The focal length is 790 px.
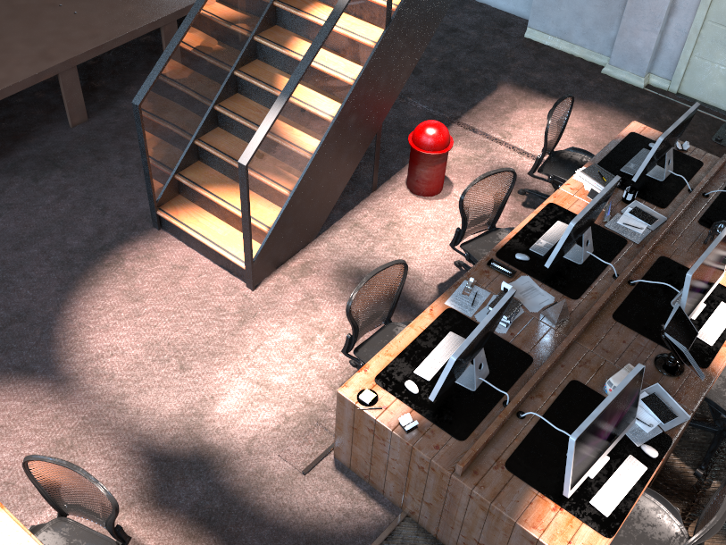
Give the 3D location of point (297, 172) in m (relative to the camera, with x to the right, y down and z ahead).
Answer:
(-0.51, -0.79, 6.22)

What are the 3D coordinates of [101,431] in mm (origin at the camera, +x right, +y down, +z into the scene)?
(-1793, 1085, 5447)

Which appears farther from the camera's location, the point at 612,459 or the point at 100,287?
the point at 100,287

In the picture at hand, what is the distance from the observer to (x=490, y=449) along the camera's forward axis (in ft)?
15.3

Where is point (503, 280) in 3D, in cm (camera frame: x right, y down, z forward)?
(100, 5, 566)

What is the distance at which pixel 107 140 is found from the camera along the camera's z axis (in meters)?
7.79

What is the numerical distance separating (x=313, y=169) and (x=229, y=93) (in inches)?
45.5

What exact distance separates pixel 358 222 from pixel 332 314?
1152 millimetres

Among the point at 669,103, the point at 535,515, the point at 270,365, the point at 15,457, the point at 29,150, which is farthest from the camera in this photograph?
the point at 669,103

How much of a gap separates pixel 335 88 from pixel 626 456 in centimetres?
336

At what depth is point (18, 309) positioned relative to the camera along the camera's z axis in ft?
20.3

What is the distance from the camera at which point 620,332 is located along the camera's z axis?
17.6 ft

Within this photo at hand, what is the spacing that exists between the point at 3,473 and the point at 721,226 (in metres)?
5.34

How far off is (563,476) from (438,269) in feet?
8.36

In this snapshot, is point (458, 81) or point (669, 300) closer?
point (669, 300)

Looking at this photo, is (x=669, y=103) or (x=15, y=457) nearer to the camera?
(x=15, y=457)

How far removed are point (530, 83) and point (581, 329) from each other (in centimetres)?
452

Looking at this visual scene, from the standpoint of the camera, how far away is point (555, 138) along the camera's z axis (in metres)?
7.12

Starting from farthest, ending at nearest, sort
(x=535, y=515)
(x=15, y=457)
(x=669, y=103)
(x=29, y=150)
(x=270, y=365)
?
(x=669, y=103), (x=29, y=150), (x=270, y=365), (x=15, y=457), (x=535, y=515)

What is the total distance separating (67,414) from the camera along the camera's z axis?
218 inches

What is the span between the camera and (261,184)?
19.3ft

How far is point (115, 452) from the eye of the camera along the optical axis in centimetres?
534

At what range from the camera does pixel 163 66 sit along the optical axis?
237 inches
